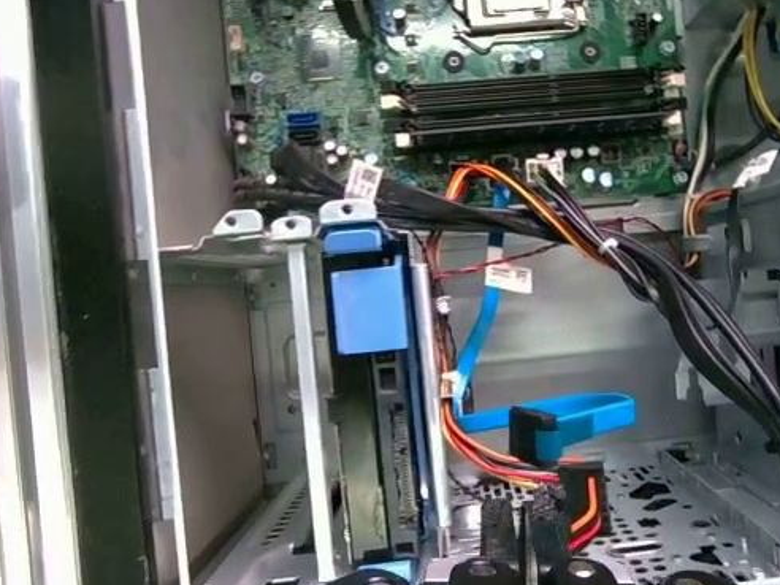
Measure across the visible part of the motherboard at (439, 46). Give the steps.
Physical size ≈ 24.2 cm
Opposite edges: (227, 46), (679, 46)
Size in pixels = 679 - 227 = 452 px
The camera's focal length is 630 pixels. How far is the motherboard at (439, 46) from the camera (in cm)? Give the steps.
Distance from the camera = focal length · physical size / size in pixels = 630 · 24.2 / 452 = 33.7 cm
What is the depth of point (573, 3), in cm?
33.9
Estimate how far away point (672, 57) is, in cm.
34.4
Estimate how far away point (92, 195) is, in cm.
17.5
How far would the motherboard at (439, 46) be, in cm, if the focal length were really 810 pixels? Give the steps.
Distance from the camera = focal length · physical size / size in pixels = 810 · 24.2 / 452 = 43.4 cm
